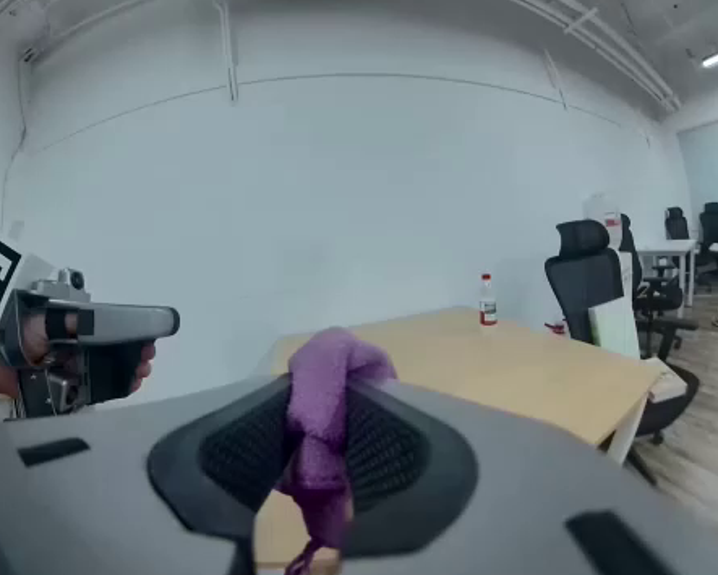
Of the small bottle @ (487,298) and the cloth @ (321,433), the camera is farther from the small bottle.
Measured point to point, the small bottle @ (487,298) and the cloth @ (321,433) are 95.9 centimeters apart.
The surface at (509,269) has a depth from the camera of 144.9 centimeters.
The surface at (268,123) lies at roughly 103.7 centimeters from the camera.
